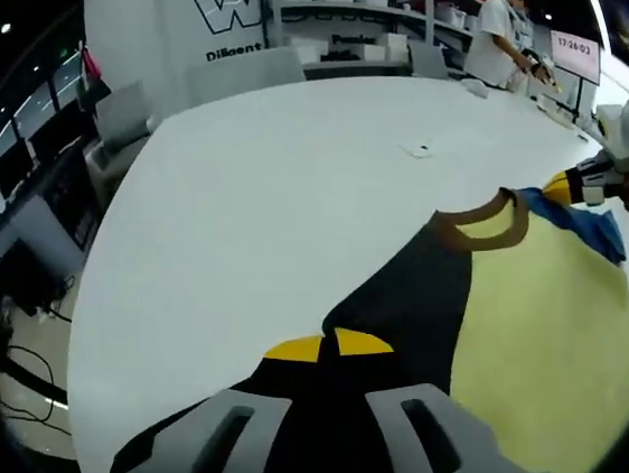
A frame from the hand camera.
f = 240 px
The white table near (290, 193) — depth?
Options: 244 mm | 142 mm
244 mm
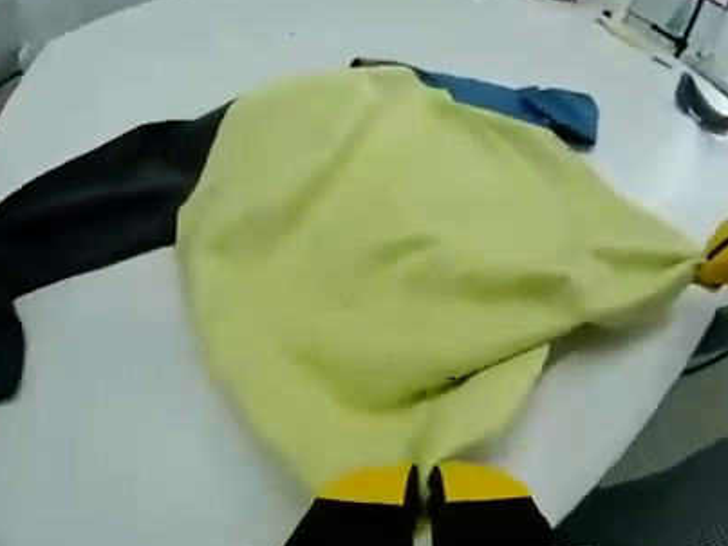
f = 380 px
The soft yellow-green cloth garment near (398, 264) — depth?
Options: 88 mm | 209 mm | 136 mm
209 mm
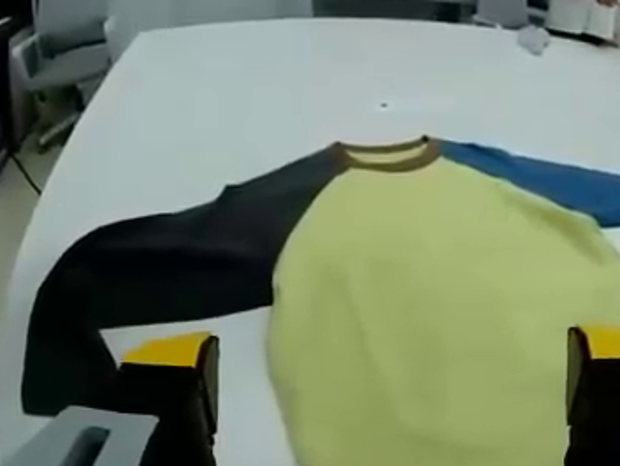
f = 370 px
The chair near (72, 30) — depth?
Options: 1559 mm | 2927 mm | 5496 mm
1559 mm
